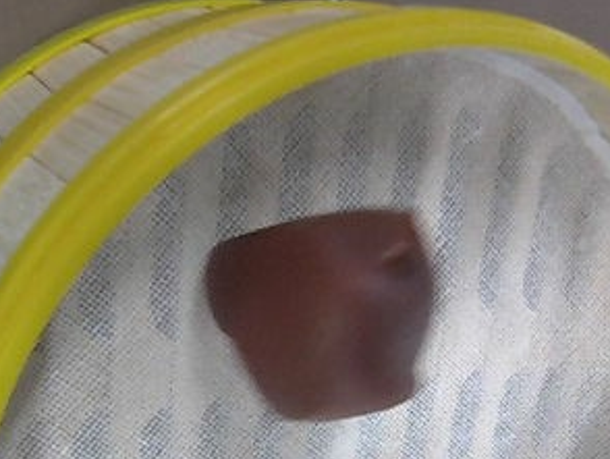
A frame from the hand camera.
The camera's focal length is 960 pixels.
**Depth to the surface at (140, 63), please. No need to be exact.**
Around 22 cm.

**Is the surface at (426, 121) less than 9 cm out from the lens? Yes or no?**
no

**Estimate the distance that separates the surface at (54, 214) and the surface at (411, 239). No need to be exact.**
Looks like 9 cm.

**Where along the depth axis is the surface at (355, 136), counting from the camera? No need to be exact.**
Looks like 23 cm.

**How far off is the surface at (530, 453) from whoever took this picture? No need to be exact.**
Depth: 29 cm.

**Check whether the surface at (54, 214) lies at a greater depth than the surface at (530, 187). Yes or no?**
no

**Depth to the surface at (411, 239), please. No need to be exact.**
23 cm, roughly.

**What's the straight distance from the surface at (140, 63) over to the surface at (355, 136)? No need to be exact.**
Roughly 5 cm in a straight line.

